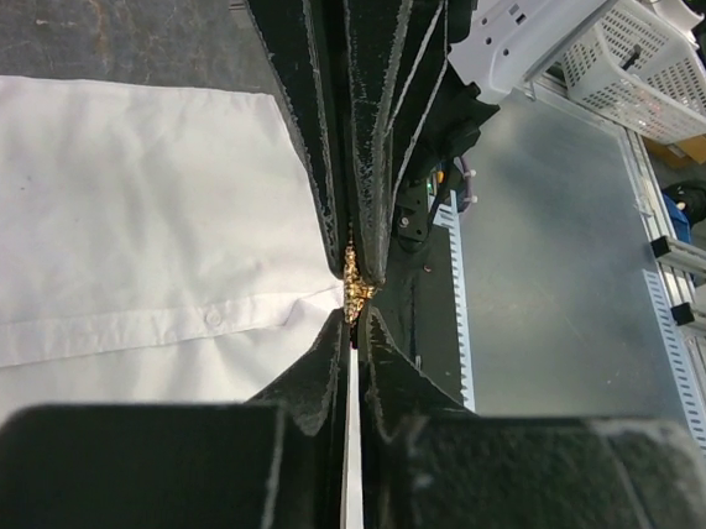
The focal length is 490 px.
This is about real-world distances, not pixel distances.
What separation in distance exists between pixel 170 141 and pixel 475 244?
34.7 centimetres

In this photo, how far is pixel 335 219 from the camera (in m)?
0.125

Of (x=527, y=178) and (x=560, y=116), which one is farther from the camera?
(x=560, y=116)

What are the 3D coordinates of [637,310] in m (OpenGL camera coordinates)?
(0.392, -0.064, -0.658)

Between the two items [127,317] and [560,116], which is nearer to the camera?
[127,317]

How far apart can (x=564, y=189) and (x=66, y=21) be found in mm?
647

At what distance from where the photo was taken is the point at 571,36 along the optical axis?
0.460 metres

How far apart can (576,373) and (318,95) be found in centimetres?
53.7

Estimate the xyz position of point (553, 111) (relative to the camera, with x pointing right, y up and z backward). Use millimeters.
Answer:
(335, 256, -797)

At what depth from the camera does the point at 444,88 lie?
0.429 metres

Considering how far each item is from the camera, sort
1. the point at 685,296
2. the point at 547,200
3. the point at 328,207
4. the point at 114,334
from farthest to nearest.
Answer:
1. the point at 685,296
2. the point at 547,200
3. the point at 114,334
4. the point at 328,207

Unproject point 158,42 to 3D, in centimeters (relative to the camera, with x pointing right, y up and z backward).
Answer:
(-19.6, 22.4, -48.3)

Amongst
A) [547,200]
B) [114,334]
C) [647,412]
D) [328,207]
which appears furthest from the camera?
[547,200]

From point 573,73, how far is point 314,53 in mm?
870

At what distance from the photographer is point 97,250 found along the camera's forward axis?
0.368m

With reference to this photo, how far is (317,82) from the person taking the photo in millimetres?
110

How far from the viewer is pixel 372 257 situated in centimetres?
12.8

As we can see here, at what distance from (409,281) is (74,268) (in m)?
0.297

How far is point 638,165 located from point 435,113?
0.604 meters

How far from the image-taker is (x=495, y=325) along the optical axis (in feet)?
1.722

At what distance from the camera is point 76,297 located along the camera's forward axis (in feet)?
1.135

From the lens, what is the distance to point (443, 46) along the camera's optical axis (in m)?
0.149
